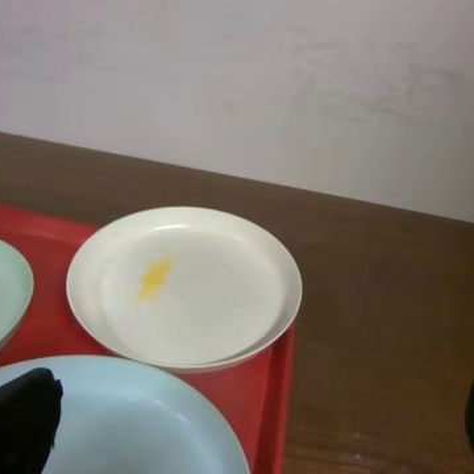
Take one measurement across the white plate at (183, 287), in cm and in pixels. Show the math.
Physical span ≈ 18.4 cm
Edge pixels: (76, 255), (293, 319)
Apparent span = √((293 − 76)² + (319 − 255)²) = 226 px
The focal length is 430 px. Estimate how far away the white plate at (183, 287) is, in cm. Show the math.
Distance = focal length × physical span / apparent span = 430 × 18.4 / 226 = 35.0 cm
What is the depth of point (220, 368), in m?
0.294
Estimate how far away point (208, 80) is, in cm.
56.3
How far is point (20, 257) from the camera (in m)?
0.343
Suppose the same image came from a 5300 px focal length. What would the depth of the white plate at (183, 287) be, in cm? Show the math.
Distance = focal length × physical span / apparent span = 5300 × 18.4 / 226 = 431.5 cm
